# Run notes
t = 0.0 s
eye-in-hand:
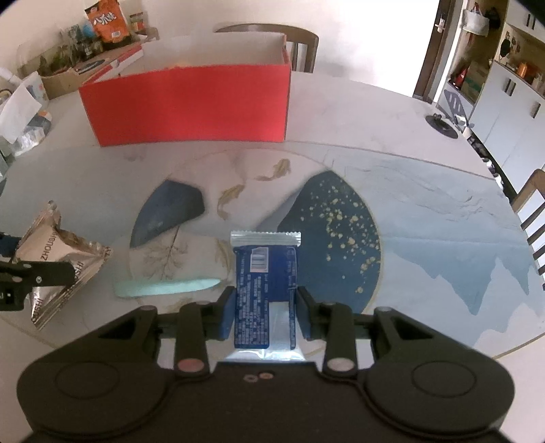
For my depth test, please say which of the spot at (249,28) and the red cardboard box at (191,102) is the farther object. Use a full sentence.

Measured from the camera, the farther of the spot at (249,28) and the red cardboard box at (191,102) is the spot at (249,28).

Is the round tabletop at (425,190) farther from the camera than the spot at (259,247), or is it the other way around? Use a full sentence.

Looking at the round tabletop at (425,190) and the spot at (259,247), the one further back is the round tabletop at (425,190).

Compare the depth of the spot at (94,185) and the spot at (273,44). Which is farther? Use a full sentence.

Checking the spot at (94,185) against the spot at (273,44), the farther from the camera turns out to be the spot at (273,44).

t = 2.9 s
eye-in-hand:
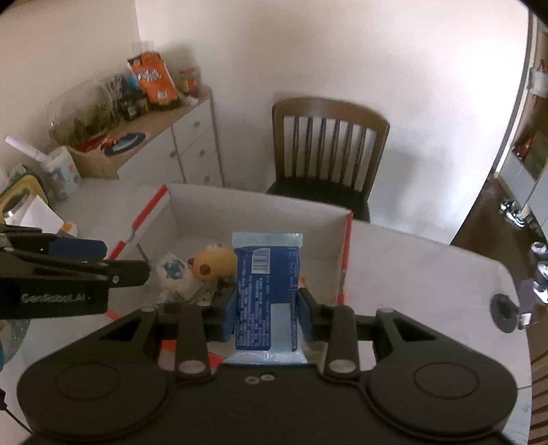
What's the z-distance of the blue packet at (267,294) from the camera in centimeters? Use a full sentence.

From the viewpoint of this photo, the blue packet at (267,294) is 14.0 centimetres away.

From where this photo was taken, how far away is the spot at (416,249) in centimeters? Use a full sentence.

Measured from the camera, the spot at (416,249) is 40.2 centimetres away.

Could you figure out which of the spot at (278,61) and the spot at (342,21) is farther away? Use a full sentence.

Of the pair the spot at (278,61) and the spot at (342,21), the one farther out is the spot at (278,61).

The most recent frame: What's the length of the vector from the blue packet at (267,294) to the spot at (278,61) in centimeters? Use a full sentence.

The real-world distance between the blue packet at (267,294) and the spot at (278,61) is approximately 95.6 centimetres.

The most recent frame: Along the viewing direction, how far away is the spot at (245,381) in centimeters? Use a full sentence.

The picture puts the spot at (245,381) at a depth of 5.2 centimetres.

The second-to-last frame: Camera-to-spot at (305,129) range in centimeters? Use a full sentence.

From the lens, the spot at (305,129) is about 33.7 centimetres away.

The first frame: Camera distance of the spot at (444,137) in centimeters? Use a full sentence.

The camera is separated from the spot at (444,137) by 37.9 centimetres.

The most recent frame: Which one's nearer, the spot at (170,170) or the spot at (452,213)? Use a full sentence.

Looking at the spot at (170,170) and the spot at (452,213), the camera sits closer to the spot at (170,170).

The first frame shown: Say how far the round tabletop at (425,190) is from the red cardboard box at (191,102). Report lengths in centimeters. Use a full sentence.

Measured in 3D, the distance from the round tabletop at (425,190) to the red cardboard box at (191,102) is 31.3 centimetres.

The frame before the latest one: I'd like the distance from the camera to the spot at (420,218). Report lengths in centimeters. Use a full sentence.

The spot at (420,218) lies at roughly 25.4 centimetres from the camera.

